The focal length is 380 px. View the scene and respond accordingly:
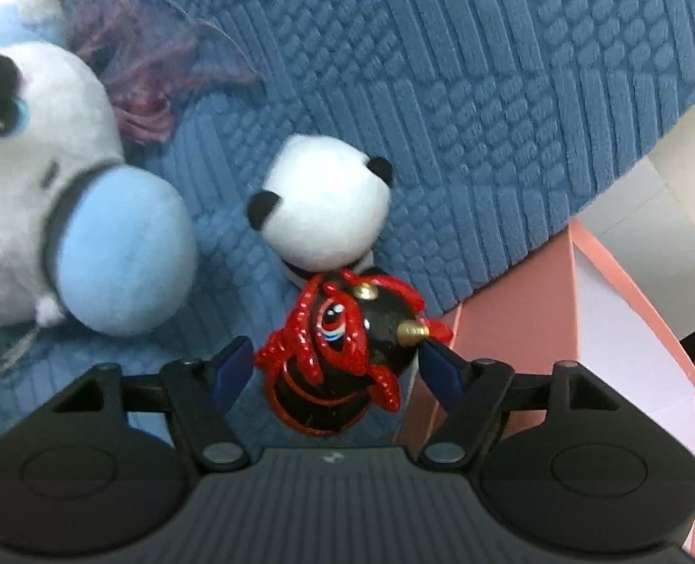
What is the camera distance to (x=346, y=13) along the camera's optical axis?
139 millimetres

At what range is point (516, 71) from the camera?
0.433ft

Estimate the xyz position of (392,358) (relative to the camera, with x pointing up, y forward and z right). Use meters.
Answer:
(-0.027, 0.132, 0.016)

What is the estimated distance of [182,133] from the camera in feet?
0.680

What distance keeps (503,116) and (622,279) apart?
15.3 centimetres

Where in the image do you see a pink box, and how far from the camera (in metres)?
(635,336), 0.244 metres

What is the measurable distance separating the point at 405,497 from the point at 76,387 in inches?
2.89

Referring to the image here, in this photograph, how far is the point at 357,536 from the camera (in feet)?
0.139

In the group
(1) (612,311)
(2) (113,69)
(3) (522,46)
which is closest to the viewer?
(3) (522,46)

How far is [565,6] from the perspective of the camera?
0.340ft

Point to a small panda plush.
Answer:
[324,209]

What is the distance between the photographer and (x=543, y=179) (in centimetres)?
15.6

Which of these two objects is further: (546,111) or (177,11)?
(177,11)

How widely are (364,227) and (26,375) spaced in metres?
0.180

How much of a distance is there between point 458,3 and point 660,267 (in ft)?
2.029

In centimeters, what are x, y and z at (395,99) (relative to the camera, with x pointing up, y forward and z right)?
(8.5, 16.3, 2.3)

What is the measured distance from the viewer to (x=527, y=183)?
0.528ft

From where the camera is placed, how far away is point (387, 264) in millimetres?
229

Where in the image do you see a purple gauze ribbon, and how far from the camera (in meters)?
(151,61), 0.175 meters

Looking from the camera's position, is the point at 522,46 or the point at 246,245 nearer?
the point at 522,46
